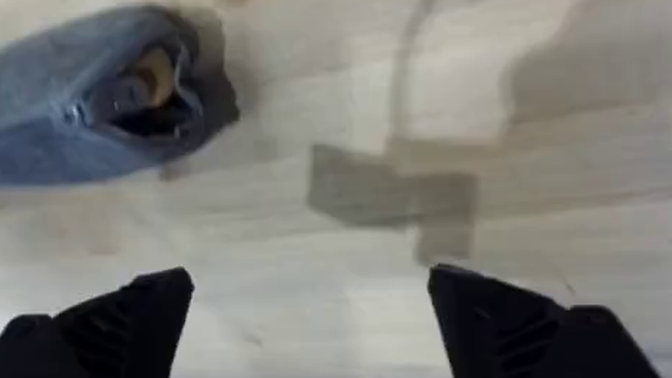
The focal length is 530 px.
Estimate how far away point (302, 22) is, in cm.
27.8
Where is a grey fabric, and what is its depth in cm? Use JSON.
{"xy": [20, 125], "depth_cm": 26.6}
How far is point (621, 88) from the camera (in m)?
0.237
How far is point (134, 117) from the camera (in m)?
0.275
